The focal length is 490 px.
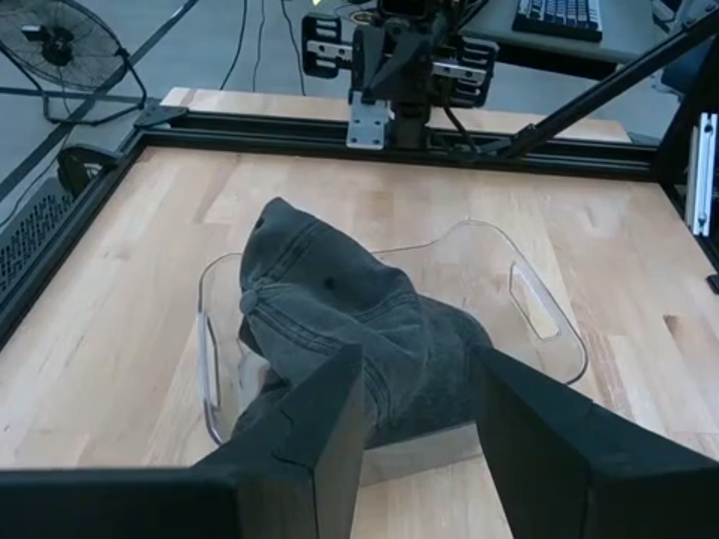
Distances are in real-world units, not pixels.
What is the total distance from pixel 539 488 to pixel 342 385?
0.114ft

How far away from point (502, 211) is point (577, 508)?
1.903ft

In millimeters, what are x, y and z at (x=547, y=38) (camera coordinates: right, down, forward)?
(341, -421, 874)

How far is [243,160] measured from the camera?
2.185 feet

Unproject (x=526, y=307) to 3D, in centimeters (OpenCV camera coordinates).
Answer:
(17.1, 3.9, 49.4)

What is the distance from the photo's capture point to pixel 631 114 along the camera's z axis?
77.1 centimetres

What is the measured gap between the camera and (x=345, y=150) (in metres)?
0.673

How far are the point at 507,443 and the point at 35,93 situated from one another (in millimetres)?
3220

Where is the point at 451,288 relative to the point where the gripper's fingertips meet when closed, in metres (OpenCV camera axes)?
(0.085, 0.000, 0.402)

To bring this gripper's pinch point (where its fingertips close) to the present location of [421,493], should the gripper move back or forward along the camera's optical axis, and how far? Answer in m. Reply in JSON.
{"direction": "forward", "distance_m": 0.248}

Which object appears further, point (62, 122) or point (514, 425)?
point (62, 122)

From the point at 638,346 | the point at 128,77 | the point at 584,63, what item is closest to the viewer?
the point at 638,346

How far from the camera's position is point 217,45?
300.6cm

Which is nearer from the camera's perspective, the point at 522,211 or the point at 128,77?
the point at 522,211

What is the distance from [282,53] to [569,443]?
126.76 inches

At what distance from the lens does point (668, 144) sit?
0.645 m

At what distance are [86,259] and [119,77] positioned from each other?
2.247m

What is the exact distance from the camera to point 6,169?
2.091m

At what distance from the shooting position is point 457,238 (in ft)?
1.864

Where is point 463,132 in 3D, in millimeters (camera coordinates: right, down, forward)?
(147, -194, 686)

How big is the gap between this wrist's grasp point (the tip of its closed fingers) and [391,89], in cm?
35.8

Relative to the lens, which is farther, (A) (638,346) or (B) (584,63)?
(B) (584,63)

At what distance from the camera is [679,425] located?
0.404 meters

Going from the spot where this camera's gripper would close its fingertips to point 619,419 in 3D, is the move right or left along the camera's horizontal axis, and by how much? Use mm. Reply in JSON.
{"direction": "right", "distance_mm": 25}

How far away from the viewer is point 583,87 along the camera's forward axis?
0.909 m

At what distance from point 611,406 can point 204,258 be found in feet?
1.389

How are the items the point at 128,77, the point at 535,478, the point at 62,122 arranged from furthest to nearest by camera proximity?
the point at 128,77 → the point at 62,122 → the point at 535,478
